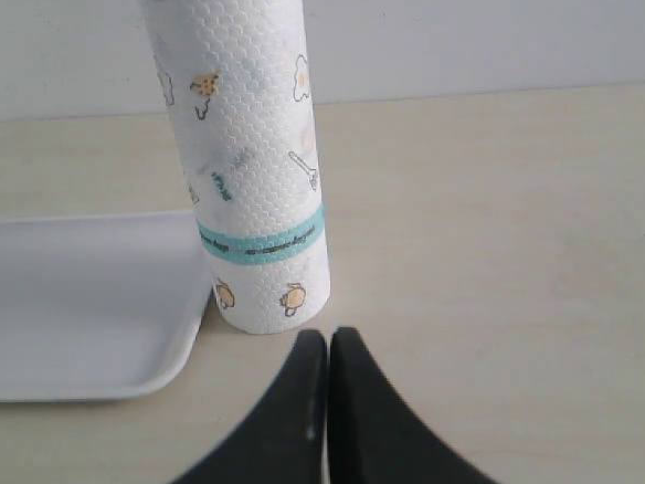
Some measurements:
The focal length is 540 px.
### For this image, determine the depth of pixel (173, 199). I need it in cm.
52.1

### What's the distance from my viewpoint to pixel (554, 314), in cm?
35.2

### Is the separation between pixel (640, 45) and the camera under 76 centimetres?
yep

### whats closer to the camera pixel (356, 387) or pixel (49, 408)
pixel (356, 387)

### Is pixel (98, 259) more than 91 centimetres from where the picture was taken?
nope

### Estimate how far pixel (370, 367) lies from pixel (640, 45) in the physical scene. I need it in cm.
65.6

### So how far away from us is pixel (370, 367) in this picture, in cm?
9.9

